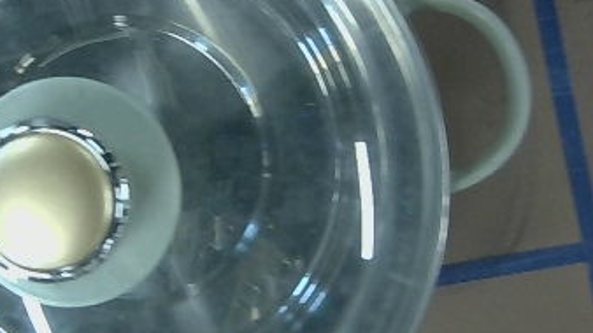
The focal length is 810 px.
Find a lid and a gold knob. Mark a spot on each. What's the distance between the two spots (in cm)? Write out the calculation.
Lid: pixel (97, 153), depth ≈ 24.0 cm
Gold knob: pixel (46, 193), depth ≈ 23.6 cm
Gap in the image plane ≈ 1.8 cm
Depth gap = 24.0 − 23.6 = 0.4 cm
Distance = √(gap in the image plane² + depth gap²) = √(1.8² + 0.4²) = 1.8 cm
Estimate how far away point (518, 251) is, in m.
0.389
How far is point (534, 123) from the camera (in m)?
0.387
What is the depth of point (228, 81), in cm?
33.2
